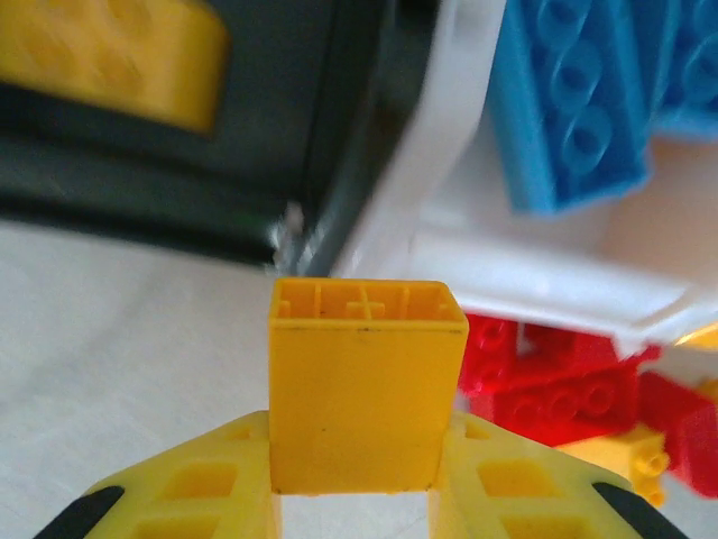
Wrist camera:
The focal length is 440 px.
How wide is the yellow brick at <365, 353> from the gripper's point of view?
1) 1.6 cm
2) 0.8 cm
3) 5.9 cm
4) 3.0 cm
4

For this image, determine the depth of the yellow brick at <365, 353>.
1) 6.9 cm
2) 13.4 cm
1

